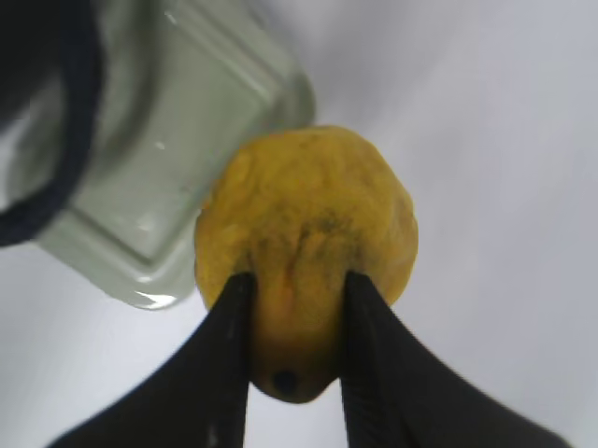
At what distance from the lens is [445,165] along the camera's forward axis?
0.921 feet

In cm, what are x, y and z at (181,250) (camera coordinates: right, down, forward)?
(-5.6, 2.1, 21.7)

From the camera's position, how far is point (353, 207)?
0.389 ft

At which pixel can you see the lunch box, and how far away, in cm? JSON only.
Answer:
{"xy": [177, 131], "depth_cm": 20.6}

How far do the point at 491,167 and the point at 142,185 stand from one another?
20.4cm

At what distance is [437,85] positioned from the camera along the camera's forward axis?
0.892ft

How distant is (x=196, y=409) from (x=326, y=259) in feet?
0.17

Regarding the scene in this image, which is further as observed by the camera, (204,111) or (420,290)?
(420,290)

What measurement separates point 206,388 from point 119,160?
0.16 metres

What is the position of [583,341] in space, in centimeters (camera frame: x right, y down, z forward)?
(18.5, 8.8, 30.3)

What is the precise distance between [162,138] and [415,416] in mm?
174

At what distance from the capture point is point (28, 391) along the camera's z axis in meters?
0.28

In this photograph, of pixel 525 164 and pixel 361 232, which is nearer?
pixel 361 232

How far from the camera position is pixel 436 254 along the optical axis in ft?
0.95

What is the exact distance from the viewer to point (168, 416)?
0.06 meters

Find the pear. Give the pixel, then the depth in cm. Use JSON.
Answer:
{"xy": [308, 205], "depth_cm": 11.5}

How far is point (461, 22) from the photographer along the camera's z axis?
266 millimetres

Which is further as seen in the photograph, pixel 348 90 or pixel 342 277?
pixel 348 90

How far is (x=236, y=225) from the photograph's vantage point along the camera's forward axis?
0.12 meters
